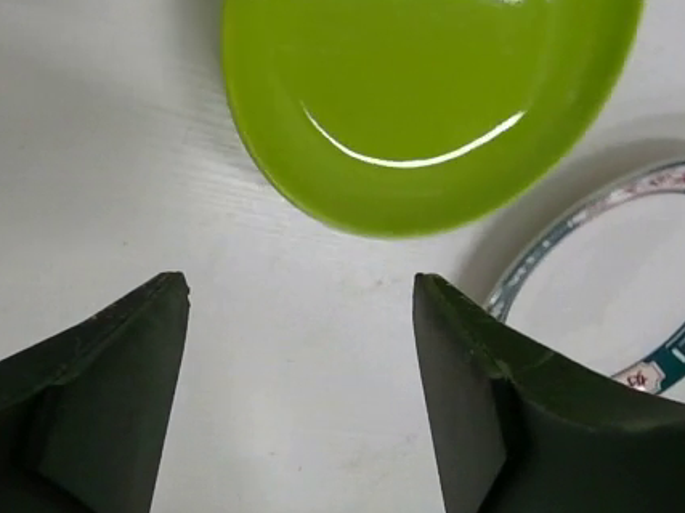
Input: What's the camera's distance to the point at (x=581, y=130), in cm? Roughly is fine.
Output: That's 24 centimeters.
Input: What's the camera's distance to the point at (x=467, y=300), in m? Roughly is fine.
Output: That's 0.12 meters.
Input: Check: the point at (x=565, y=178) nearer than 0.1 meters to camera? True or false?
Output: False
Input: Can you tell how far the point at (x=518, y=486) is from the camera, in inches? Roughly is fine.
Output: I'd estimate 3 inches.
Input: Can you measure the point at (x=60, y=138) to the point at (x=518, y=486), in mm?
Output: Approximately 182 millimeters.
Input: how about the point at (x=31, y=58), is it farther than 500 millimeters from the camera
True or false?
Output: False
